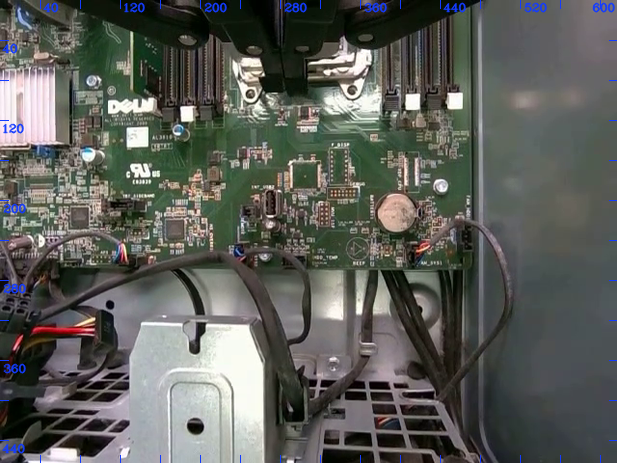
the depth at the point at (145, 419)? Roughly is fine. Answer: 13 centimeters
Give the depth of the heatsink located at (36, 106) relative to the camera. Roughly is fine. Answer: 21 centimeters
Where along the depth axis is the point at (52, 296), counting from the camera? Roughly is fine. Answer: 22 centimeters
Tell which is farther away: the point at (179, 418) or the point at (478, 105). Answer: The point at (478, 105)
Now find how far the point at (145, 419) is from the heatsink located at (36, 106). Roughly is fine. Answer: 18 centimeters
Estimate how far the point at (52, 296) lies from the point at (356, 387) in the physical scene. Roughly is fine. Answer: 18 centimeters
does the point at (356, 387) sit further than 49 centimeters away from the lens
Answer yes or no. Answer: No
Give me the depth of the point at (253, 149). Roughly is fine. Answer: 21 centimeters
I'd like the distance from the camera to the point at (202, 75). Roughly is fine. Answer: 21 centimeters
